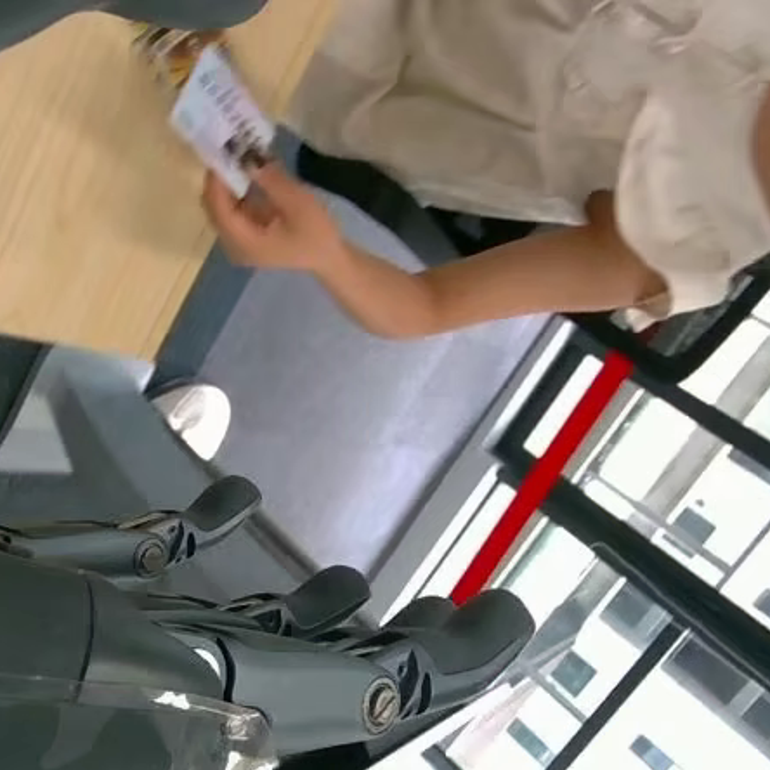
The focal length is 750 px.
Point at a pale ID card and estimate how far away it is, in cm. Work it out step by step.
Pixel: (217, 117)
Edges: (195, 149), (252, 99)
Span in the image = sqrt((252 - 195)^2 + (149 - 99)^2) = 76 px
Real span ≈ 5.8 cm
Depth = focal length * real span / span in the image = 750 * 5.8 / 76 = 57.2 cm
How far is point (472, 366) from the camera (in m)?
2.956
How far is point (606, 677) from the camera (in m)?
3.313
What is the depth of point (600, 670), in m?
3.335
